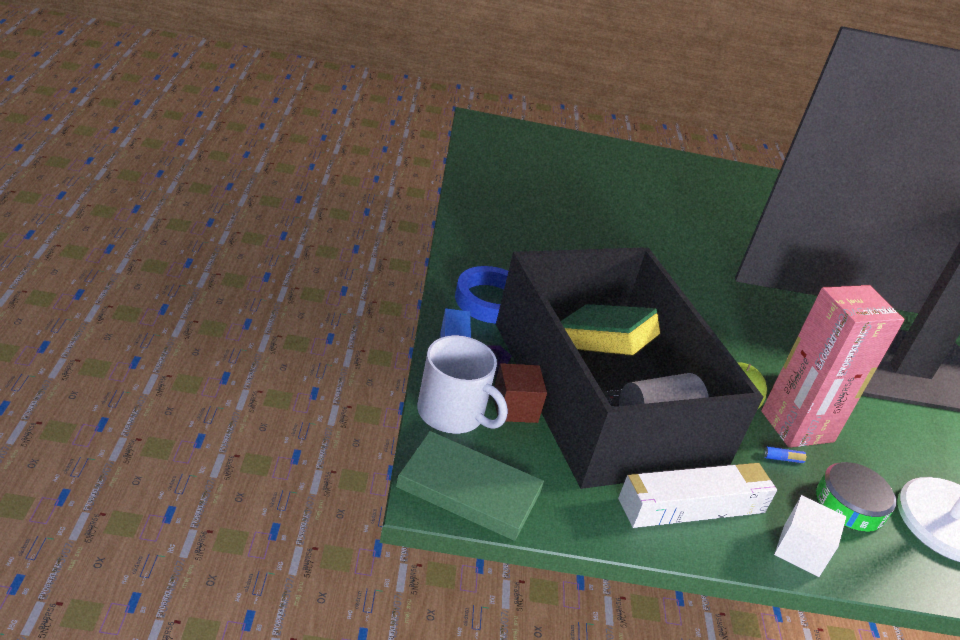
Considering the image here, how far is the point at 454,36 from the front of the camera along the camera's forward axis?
3641mm

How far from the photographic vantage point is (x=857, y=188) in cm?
122.5

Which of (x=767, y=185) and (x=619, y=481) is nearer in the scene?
(x=619, y=481)

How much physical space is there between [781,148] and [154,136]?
7.808 feet

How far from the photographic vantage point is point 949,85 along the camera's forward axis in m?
1.138

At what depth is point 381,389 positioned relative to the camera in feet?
7.500

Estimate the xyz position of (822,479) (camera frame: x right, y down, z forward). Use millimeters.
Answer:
(408, 190, 1142)

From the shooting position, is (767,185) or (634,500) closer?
(634,500)

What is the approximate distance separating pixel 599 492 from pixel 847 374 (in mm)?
338

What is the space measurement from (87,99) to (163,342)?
1265 mm

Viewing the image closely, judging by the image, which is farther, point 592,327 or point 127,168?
point 127,168

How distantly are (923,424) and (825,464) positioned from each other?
20.3cm

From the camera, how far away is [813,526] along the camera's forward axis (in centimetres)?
103.8

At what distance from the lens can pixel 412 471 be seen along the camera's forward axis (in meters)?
1.037

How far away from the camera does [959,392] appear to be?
1.362 meters

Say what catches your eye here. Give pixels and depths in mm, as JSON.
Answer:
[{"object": "box", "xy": [470, 485], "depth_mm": 1036}, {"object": "sponge", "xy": [612, 328], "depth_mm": 1176}]

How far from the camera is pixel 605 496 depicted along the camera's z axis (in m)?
1.089

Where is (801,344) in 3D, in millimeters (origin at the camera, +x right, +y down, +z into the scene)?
(396, 30, 1180)
